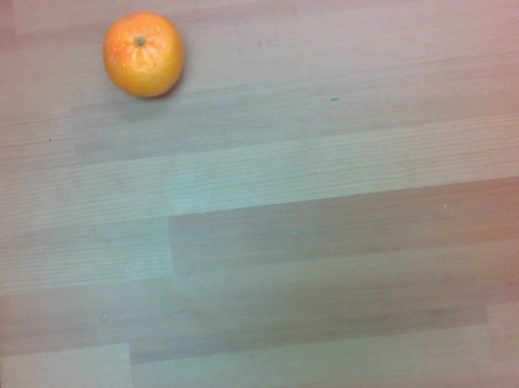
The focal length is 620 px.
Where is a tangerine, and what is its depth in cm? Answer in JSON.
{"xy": [142, 53], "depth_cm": 40.7}
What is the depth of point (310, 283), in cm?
43.1
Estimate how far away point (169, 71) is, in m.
0.417
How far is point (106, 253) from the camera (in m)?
0.434
